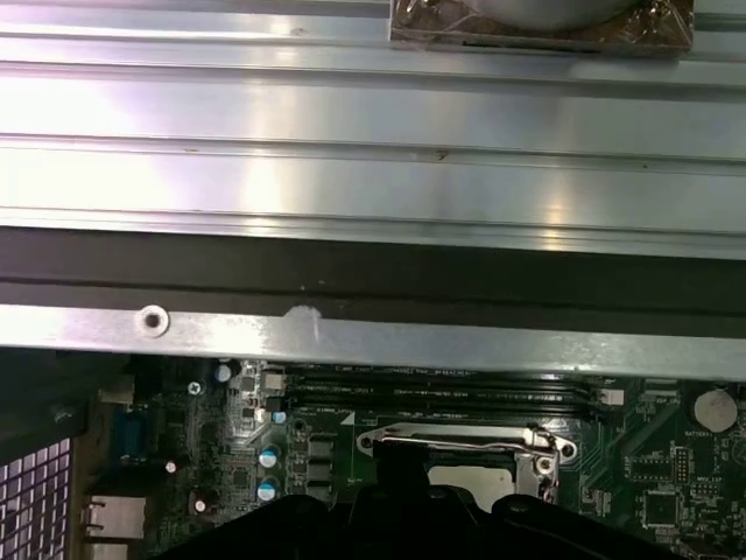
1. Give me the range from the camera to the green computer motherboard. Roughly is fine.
0.22 m
